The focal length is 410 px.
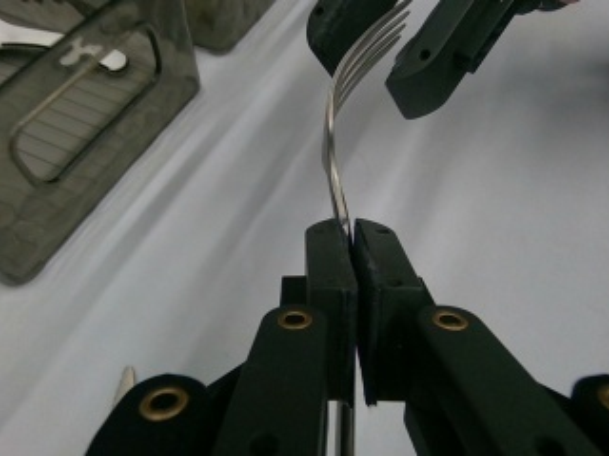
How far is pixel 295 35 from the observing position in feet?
0.928

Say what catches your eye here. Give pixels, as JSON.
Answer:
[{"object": "fork", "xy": [332, 151]}]

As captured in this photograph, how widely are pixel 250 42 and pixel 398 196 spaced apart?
150 mm

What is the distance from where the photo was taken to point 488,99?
25.8 cm

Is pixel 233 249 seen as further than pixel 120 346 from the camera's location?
Yes

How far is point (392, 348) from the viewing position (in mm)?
77

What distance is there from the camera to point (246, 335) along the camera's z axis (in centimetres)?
17.4

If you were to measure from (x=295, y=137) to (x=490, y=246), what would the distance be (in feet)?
0.386

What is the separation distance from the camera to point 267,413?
51mm

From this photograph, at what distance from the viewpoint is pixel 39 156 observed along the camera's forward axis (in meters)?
0.217

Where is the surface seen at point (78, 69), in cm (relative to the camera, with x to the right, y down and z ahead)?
(-8.7, -6.1, 15.9)

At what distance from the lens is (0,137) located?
141mm

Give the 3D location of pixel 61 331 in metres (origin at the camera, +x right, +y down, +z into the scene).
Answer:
(-0.101, 0.043, 0.172)

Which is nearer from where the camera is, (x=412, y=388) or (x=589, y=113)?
(x=412, y=388)

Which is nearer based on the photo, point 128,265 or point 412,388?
point 412,388

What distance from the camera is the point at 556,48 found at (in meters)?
0.288

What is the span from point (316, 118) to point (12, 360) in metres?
0.187

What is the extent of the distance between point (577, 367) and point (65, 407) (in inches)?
8.19
